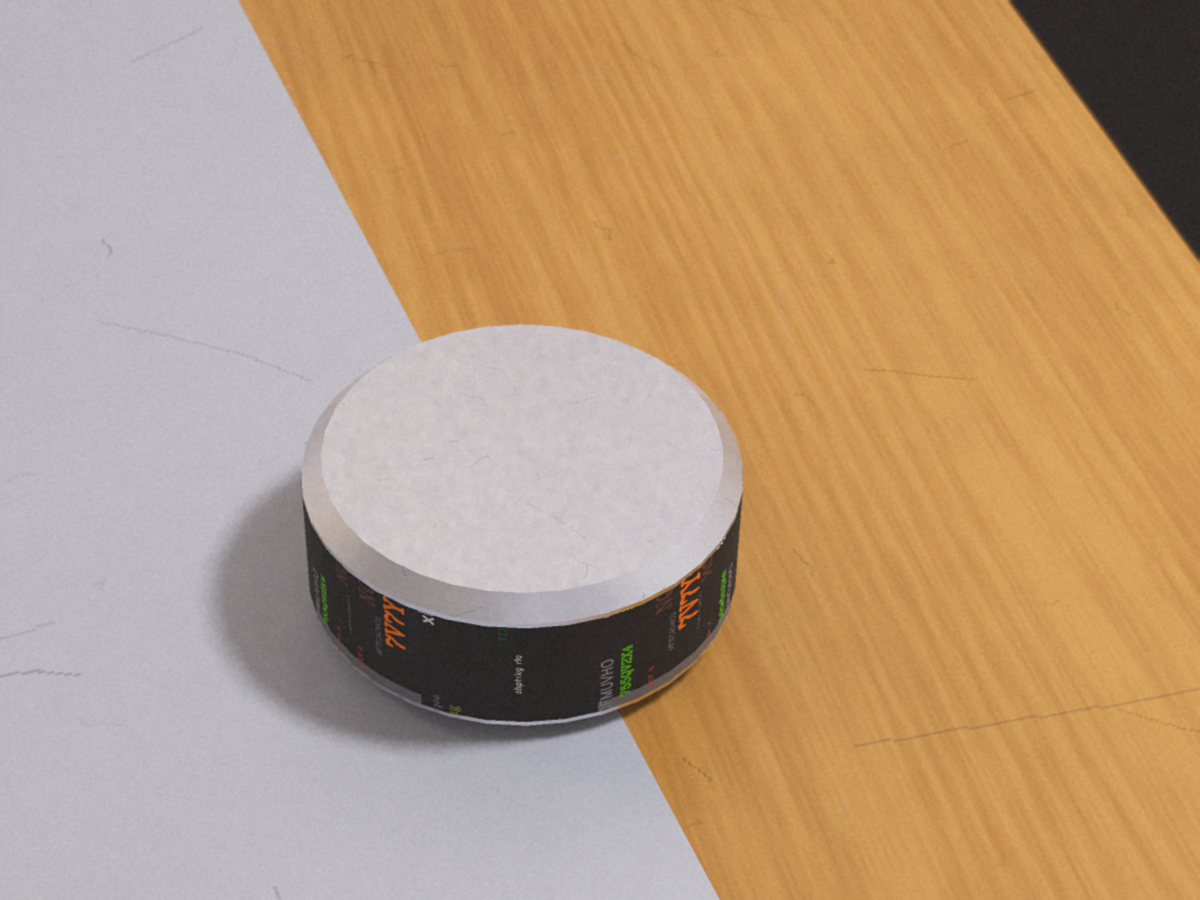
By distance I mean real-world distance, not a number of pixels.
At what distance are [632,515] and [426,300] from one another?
12.2 centimetres

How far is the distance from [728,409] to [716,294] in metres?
0.040

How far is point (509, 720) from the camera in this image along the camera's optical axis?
1.565ft

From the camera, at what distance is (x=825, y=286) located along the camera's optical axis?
0.586 metres

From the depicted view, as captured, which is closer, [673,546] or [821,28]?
[673,546]

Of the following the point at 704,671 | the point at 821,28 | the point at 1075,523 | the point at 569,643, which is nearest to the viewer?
the point at 569,643

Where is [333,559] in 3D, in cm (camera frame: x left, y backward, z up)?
(4.9, -47.4, -2.0)

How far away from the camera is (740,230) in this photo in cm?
60.2

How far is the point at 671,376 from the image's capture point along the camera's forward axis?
1.661 feet

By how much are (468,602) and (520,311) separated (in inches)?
5.14

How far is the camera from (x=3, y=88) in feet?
2.098

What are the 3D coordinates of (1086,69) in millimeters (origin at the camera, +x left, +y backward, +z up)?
(-421, -2209, 329)

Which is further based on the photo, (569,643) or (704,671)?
(704,671)

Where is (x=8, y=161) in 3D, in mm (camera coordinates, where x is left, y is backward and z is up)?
(143, -616, 70)

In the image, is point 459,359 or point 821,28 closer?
point 459,359

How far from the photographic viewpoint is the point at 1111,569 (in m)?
0.519

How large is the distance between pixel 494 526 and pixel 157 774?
0.077 metres

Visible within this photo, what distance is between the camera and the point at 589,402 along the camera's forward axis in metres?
0.500

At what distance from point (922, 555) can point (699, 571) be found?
67mm

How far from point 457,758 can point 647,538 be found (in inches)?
2.15

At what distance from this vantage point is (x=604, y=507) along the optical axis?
1.567 feet

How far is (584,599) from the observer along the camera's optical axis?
1.515ft

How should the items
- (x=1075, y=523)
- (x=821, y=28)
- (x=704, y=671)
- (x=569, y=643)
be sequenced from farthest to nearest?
(x=821, y=28) > (x=1075, y=523) > (x=704, y=671) > (x=569, y=643)
